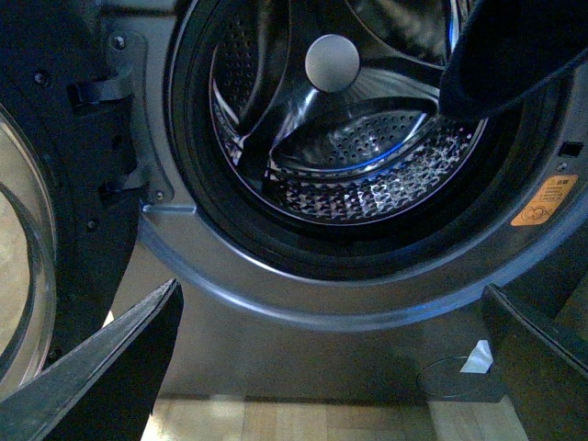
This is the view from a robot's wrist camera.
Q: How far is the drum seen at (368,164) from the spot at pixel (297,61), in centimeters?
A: 25.6 centimeters
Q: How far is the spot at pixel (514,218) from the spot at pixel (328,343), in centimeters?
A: 29.3 centimeters
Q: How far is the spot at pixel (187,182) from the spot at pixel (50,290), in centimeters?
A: 18.3 centimeters
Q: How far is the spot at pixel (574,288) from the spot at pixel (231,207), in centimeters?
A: 44.8 centimeters
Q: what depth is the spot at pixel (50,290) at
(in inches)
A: 9.9 inches
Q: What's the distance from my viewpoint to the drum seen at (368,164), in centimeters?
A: 75.9 centimeters
